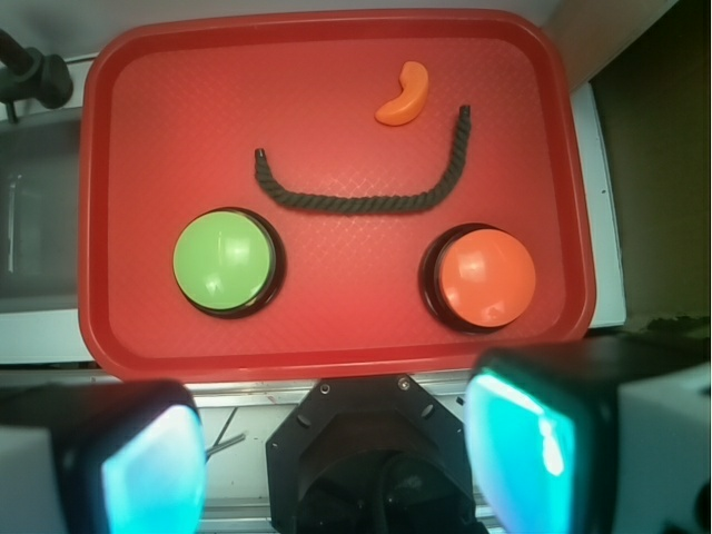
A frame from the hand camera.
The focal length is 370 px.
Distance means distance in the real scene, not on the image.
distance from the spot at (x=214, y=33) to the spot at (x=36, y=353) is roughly 32.2 cm
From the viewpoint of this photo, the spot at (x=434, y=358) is 28.1 cm away.
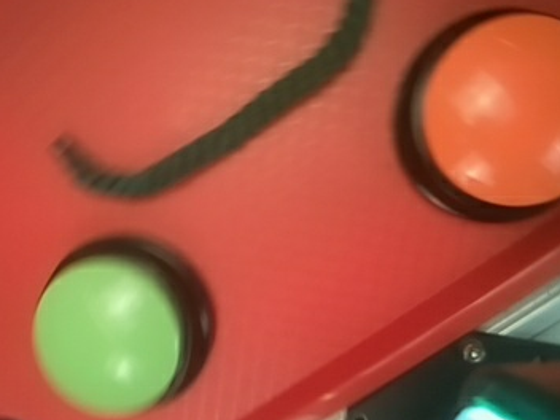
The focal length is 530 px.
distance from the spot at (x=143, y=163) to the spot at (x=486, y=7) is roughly 16.7 cm
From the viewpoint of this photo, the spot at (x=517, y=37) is 19.5 cm away.
